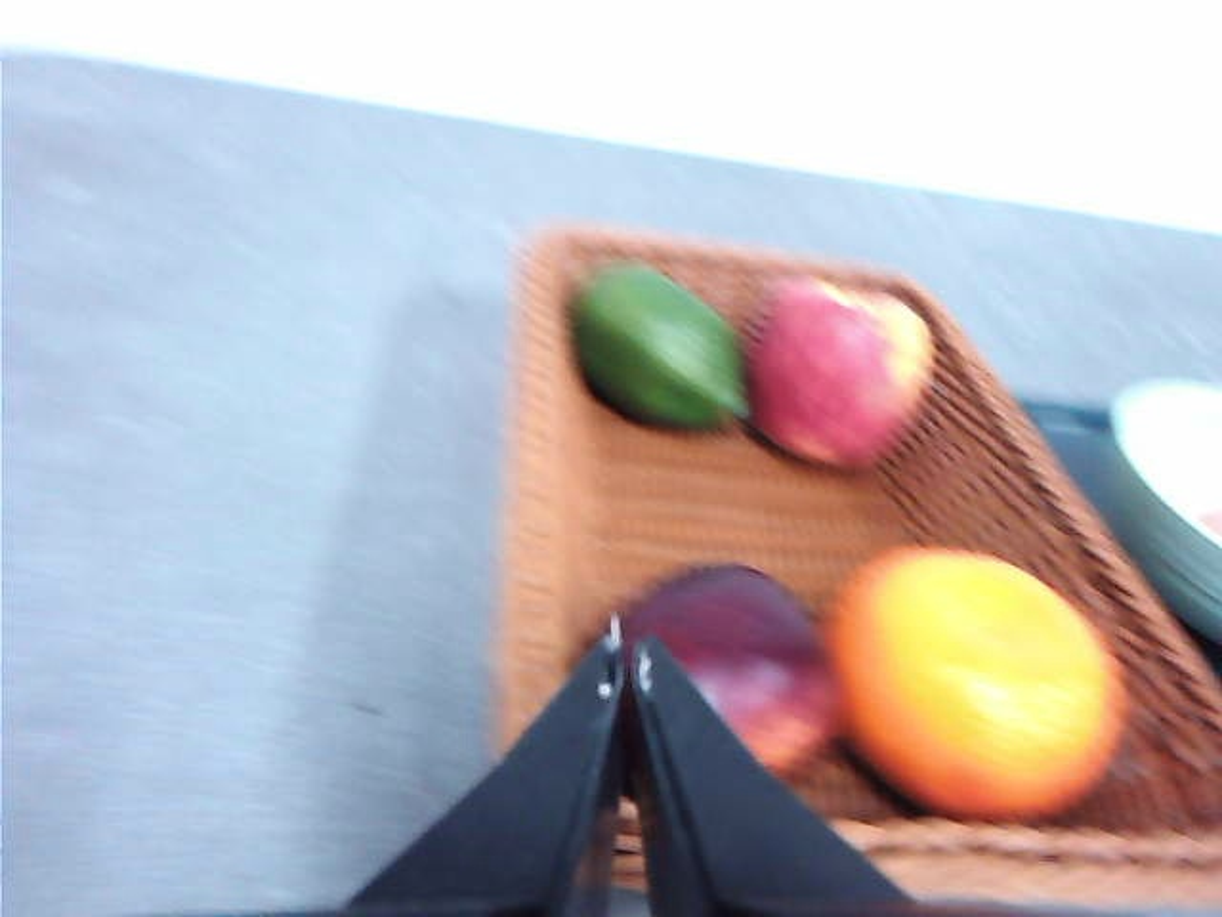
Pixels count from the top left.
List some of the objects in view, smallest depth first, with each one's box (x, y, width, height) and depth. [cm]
- orange fruit: [829, 548, 296, 272], 22.1 cm
- brown tray: [498, 229, 724, 675], 33.0 cm
- red peach: [748, 277, 184, 189], 33.7 cm
- green avocado: [573, 264, 174, 166], 35.1 cm
- white bowl: [1109, 380, 113, 262], 39.2 cm

